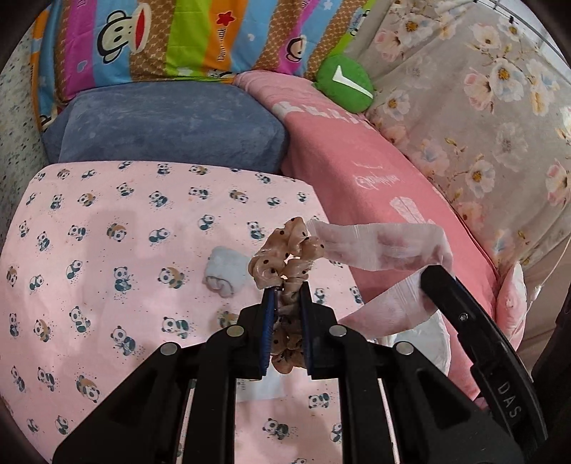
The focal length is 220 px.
- camera range to point (334, 334): 2.8 inches
- range to point (120, 327): 7.6 inches
- point (175, 222) observed depth: 12.2 inches
